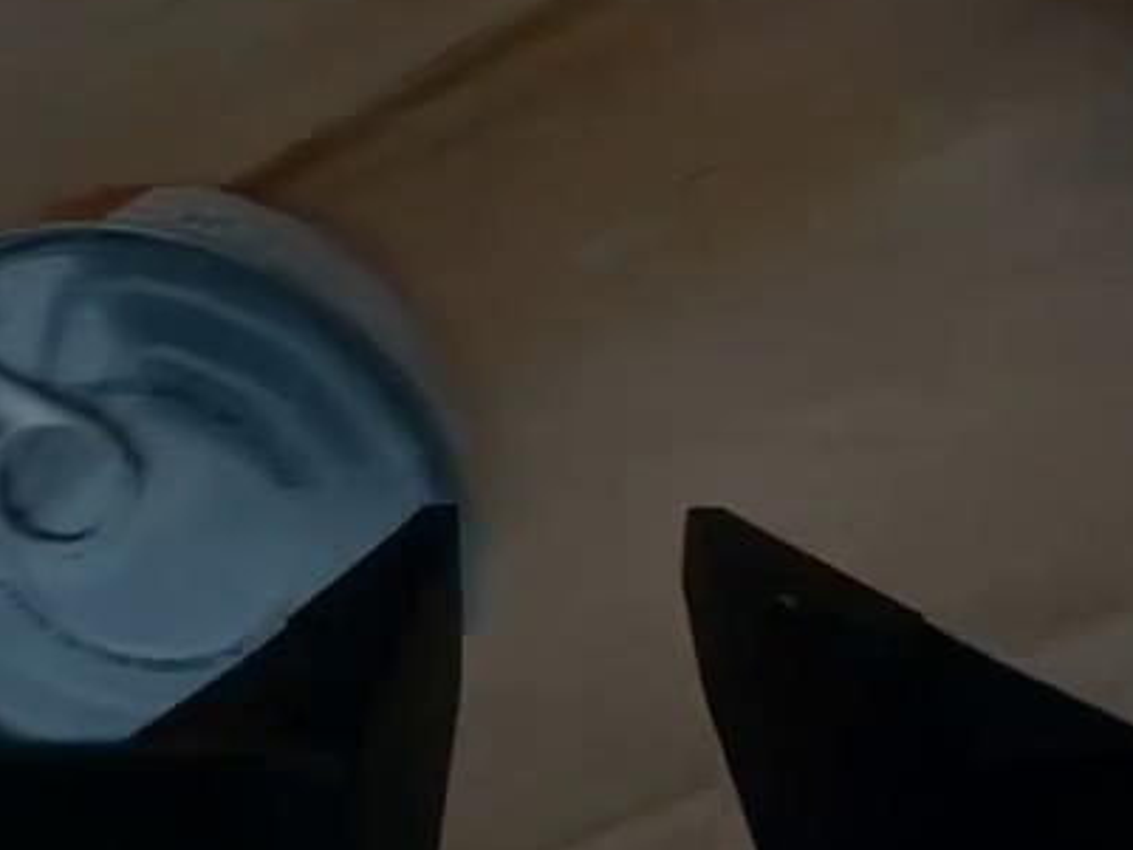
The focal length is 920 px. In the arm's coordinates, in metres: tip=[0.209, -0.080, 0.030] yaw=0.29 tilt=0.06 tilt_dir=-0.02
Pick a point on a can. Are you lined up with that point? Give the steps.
Can: pixel (117, 436)
Going straight down, the gripper lands at: (550, 424)
Gap right in the image ≈ -0.067 m
Gap up in the image ≈ 0.000 m
Image right, in the arm's axes = (cos(yaw), sin(yaw)) = (cos(0.29), sin(0.29)) = (0.958, 0.286)
Image up, in the arm's axes = (-sin(yaw), cos(yaw)) = (-0.286, 0.958)
Move = gap right × image right + gap up × image up = -0.067 × (0.958, 0.286) + 0.000 × (-0.286, 0.958) = (-0.064, -0.019) m
New position = tip + move = (0.209, -0.080) + (-0.064, -0.019) = (0.145, -0.099) m
Distance to move = √((-0.064)² + (-0.019)²) = 0.067 m
Lined up (within 0.02 m)? 0.067 ≥ 0.02, so no
